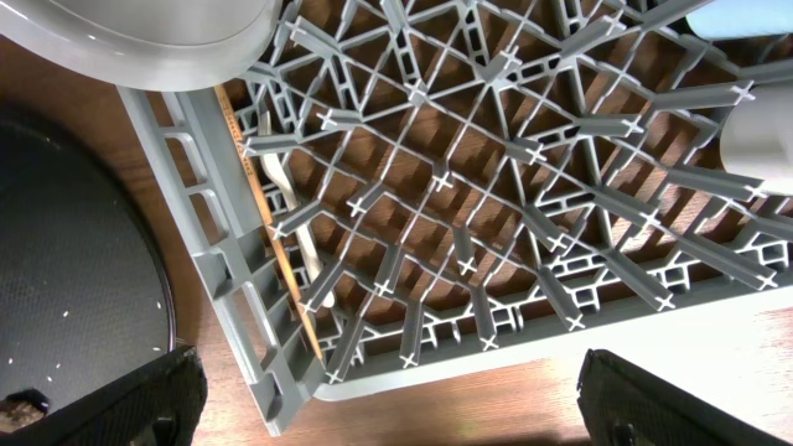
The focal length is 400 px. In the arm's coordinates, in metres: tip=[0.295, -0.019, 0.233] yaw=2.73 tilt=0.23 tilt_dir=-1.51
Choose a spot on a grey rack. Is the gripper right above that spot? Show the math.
Grey rack: pixel (288, 378)
Going straight down, the gripper lands at: (425, 205)
Gap right in the picture ~ -0.100 m
Gap up in the picture ~ -0.130 m
Picture right, in the arm's axes = (cos(yaw), sin(yaw)) = (cos(2.73), sin(2.73)) = (-0.916, 0.400)
Picture up, in the arm's axes = (-sin(yaw), cos(yaw)) = (-0.400, -0.916)
Move = gap right * picture right + gap up * picture up = -0.100 * (-0.916, 0.400) + (-0.130) * (-0.400, -0.916) = (0.144, 0.079) m
Target = tip + move = (0.295, -0.019) + (0.144, 0.079) = (0.439, 0.060) m
Length of the move = sqrt(0.144**2 + 0.079**2) = 0.164 m
Lined up (within 0.02 m)? 0.164 >= 0.02, so no
